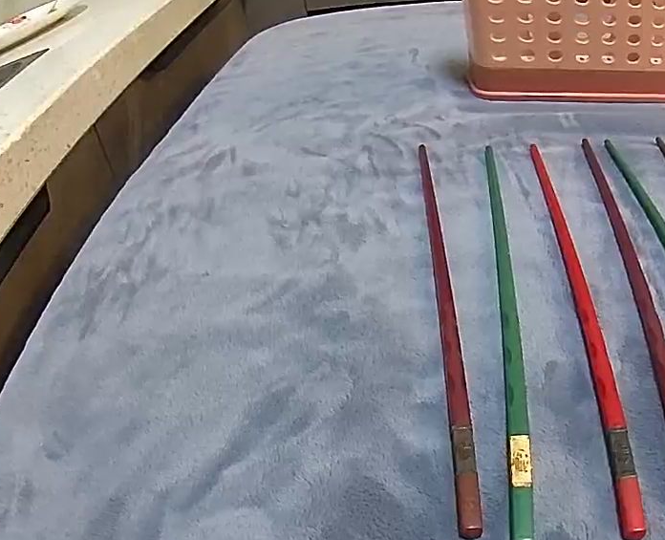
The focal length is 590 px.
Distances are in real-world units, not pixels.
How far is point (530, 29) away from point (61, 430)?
0.36 m

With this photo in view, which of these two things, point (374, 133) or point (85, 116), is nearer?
point (374, 133)

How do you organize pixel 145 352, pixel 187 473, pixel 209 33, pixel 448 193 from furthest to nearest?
pixel 209 33, pixel 448 193, pixel 145 352, pixel 187 473

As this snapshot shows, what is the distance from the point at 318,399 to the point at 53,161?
26.7 centimetres

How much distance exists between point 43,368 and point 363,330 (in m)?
0.16

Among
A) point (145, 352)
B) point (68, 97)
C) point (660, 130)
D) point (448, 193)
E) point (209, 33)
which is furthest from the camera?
point (209, 33)

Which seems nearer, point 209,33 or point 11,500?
point 11,500

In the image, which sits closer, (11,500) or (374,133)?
(11,500)

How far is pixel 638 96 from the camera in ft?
1.20

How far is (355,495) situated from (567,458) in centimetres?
7.3

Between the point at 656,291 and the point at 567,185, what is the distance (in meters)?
0.09

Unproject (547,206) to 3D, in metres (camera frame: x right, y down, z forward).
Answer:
(0.108, -0.036, 0.286)

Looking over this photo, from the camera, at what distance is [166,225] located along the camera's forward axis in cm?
33.4

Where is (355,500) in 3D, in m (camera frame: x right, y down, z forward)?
(0.008, 0.075, 0.181)

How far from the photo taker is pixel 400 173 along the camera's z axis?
0.33 metres

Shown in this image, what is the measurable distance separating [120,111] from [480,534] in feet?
1.50

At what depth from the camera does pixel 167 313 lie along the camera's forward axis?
271mm

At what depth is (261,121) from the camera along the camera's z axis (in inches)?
16.51

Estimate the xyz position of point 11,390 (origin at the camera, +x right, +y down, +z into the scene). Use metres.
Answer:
(-0.159, 0.052, 0.256)

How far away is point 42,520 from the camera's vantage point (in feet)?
0.64

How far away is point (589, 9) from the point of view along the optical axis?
0.34m

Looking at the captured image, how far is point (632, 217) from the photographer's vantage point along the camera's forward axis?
0.27 meters

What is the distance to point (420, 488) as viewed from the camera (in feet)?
0.59
